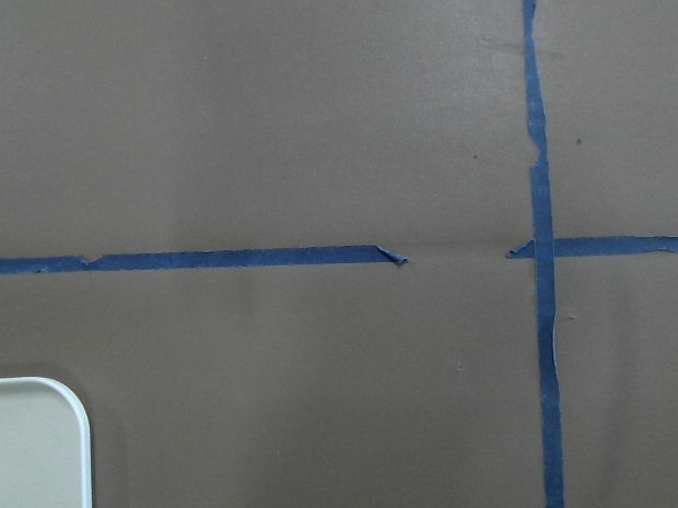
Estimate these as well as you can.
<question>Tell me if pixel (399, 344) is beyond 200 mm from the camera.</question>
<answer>yes</answer>
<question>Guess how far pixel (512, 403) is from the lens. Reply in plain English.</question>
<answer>Pixel (512, 403) lies at roughly 267 mm from the camera.</answer>
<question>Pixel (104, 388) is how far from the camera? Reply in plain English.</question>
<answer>The distance from the camera to pixel (104, 388) is 303 mm.</answer>
